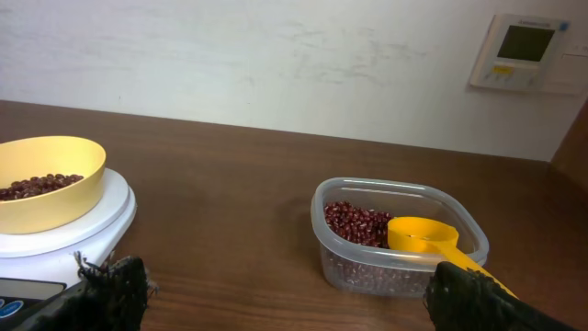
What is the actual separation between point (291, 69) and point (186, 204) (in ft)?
1.07

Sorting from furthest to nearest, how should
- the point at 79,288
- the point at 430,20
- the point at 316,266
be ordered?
the point at 430,20 > the point at 316,266 > the point at 79,288

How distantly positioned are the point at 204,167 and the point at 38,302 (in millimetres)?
269

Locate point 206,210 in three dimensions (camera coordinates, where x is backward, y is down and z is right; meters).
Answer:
(-0.384, 0.058, -0.110)

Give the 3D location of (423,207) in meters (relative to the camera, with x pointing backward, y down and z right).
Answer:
(-0.343, 0.049, 0.152)

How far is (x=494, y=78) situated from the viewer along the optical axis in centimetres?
55.8

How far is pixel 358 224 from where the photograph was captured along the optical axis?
0.32 m

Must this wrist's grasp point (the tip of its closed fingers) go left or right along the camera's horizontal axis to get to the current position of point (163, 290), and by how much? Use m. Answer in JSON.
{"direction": "left", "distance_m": 0.119}

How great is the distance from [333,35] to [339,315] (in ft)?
1.51

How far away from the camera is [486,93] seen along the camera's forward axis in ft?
1.91

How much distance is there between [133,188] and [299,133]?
339 millimetres

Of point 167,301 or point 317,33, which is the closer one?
point 167,301

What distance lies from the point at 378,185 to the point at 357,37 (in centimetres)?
32.5

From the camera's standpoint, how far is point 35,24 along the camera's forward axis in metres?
0.54

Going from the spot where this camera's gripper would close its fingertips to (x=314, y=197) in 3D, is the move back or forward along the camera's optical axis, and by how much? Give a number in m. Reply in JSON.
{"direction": "forward", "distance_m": 0.212}

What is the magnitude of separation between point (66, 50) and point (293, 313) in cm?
62.7

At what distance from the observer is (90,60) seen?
1.871 ft

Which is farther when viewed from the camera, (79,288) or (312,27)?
(312,27)

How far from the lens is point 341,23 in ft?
1.74

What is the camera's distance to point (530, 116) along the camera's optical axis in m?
0.60

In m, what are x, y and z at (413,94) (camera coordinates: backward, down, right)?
(-0.587, -0.139, 0.242)

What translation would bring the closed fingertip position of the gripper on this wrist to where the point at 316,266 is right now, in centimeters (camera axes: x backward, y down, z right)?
(-22.8, 7.5, 2.7)

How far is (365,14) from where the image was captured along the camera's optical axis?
1.711 ft

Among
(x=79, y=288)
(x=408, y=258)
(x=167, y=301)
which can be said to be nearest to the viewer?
(x=79, y=288)

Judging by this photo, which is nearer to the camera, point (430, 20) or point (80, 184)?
point (80, 184)

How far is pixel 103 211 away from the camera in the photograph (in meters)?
0.30

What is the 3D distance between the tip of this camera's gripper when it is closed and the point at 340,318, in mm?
211
